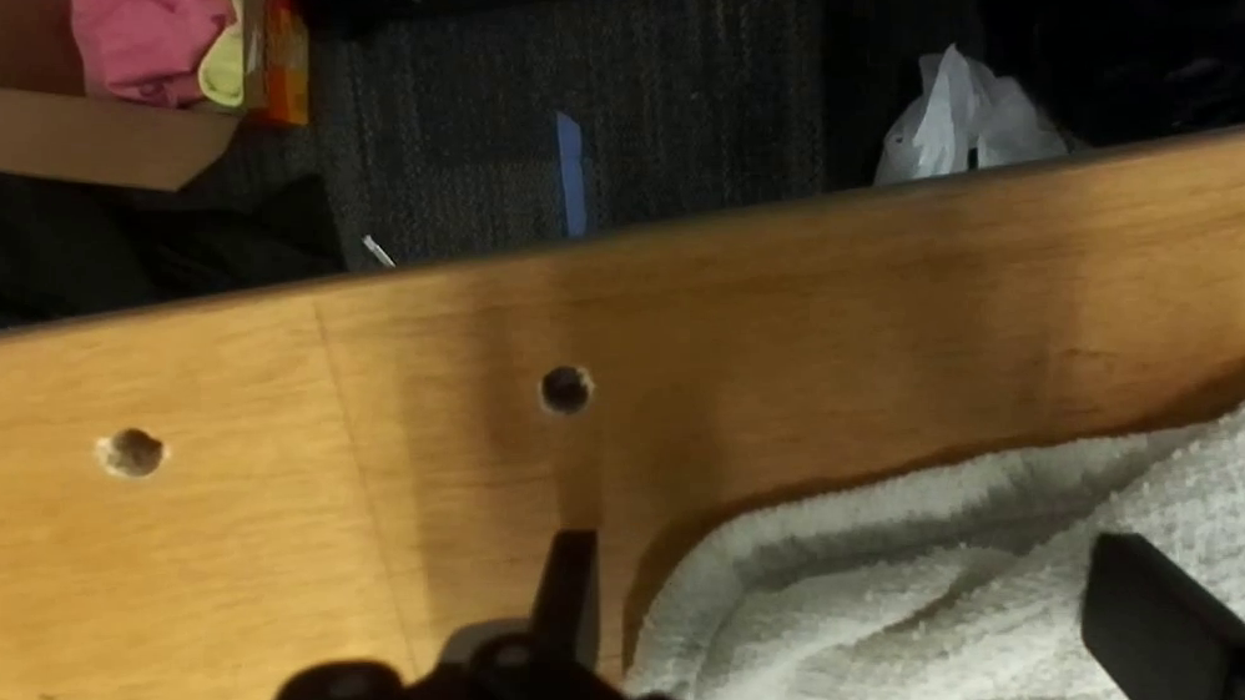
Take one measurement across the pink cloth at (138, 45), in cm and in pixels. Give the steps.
Real size ≈ 12.7 cm
Edges: (79, 45), (210, 45)
Size in the image = 210 − 79 = 131 px
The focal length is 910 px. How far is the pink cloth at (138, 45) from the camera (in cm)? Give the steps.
Depth = focal length × real size / size in the image = 910 × 12.7 / 131 = 88.2 cm
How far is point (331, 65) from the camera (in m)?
0.981
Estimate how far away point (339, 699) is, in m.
0.104
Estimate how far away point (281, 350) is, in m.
0.167
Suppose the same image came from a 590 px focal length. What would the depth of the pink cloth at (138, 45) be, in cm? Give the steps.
Depth = focal length × real size / size in the image = 590 × 12.7 / 131 = 57.2 cm
